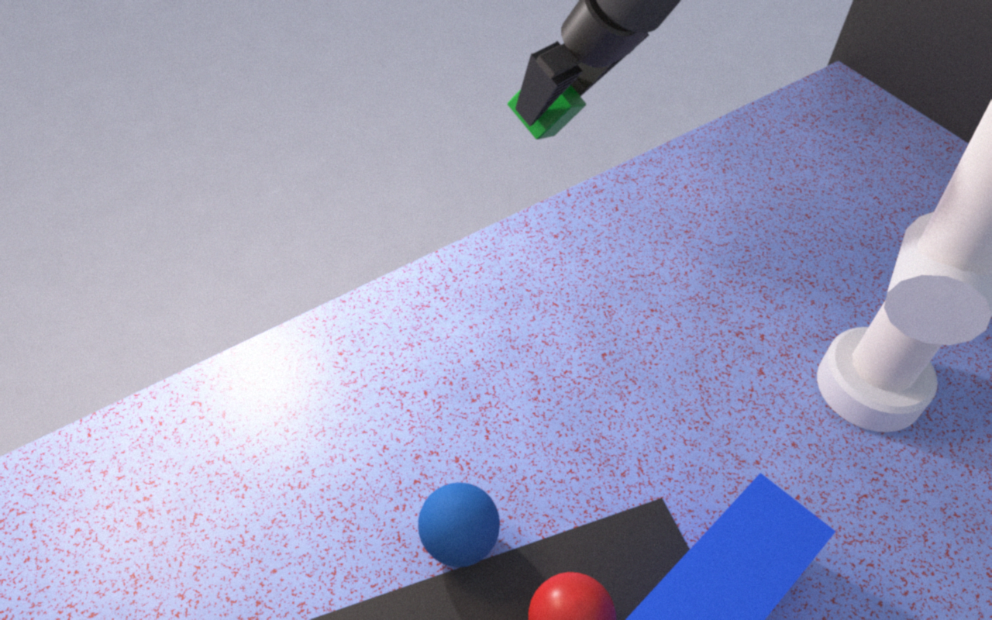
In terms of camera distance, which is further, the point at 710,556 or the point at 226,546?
the point at 226,546

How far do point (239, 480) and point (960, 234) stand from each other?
52.6 centimetres

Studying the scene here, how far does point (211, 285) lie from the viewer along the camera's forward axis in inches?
60.48

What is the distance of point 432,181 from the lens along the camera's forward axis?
1.732 m

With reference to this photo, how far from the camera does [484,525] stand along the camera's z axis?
1.815ft

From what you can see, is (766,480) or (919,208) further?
(919,208)

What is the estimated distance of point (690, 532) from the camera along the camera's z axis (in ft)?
1.993

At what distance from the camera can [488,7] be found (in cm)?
215.9

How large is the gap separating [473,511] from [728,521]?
167mm

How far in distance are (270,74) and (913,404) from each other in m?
1.683

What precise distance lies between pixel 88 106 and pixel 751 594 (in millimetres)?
1826

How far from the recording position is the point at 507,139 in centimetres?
182.6

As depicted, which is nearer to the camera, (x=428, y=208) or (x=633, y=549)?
(x=633, y=549)

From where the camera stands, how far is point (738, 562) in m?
0.524

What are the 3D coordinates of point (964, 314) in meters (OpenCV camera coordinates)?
(0.311, 0.003, 0.552)

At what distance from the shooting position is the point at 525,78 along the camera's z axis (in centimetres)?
58.3

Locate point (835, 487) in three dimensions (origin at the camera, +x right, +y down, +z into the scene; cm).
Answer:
(25.9, 13.6, 63.4)
